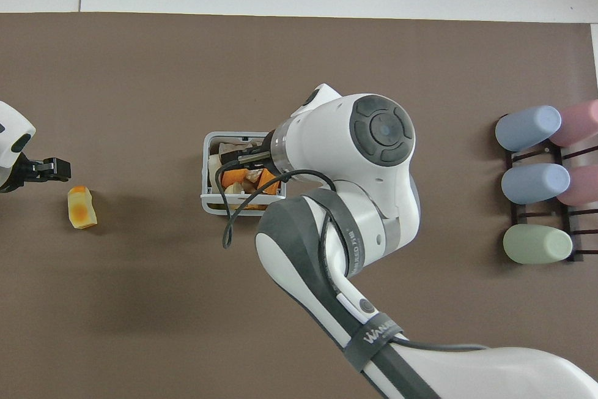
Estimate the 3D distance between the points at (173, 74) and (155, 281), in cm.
43.8
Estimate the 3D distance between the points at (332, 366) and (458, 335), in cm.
26.1
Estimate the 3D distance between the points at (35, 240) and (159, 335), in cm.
31.9
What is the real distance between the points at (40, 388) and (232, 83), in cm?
72.0
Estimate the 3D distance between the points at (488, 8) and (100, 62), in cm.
86.9
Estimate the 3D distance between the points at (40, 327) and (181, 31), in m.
0.68
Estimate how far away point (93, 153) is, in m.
0.89
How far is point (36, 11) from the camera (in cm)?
93.0
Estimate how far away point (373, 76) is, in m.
0.92
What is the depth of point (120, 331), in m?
0.83
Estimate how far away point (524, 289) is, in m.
0.85
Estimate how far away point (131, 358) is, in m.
0.83
